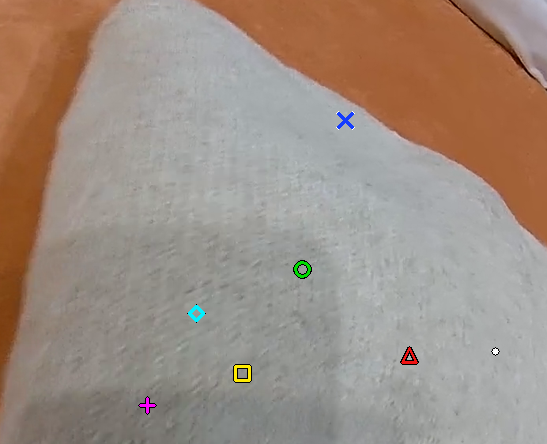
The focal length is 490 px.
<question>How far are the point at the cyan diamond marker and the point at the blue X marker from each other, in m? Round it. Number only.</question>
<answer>0.12</answer>
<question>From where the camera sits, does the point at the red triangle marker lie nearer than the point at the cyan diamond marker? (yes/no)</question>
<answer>no</answer>
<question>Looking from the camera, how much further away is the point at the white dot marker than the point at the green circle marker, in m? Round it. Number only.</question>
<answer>0.04</answer>
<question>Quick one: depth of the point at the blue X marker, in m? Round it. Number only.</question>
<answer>0.20</answer>
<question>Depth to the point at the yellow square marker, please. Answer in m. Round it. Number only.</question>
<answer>0.11</answer>
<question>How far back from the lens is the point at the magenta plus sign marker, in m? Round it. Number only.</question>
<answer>0.09</answer>
